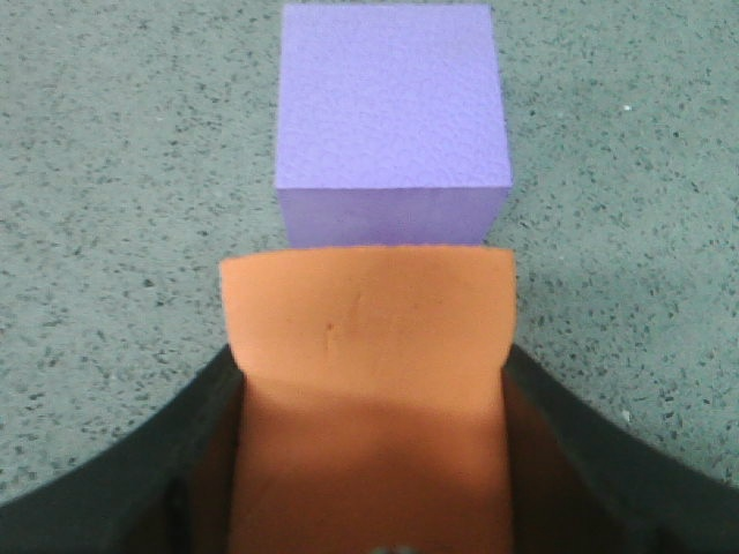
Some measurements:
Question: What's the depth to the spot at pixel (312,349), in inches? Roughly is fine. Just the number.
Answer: 4

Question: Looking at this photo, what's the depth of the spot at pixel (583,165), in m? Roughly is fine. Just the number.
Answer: 0.21

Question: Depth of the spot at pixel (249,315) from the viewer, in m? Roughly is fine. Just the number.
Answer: 0.10

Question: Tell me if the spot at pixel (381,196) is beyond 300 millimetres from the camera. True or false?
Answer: False

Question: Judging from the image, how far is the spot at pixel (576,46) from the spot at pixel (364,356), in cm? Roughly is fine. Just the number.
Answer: 19

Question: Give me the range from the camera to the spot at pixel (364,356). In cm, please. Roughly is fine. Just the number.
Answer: 10

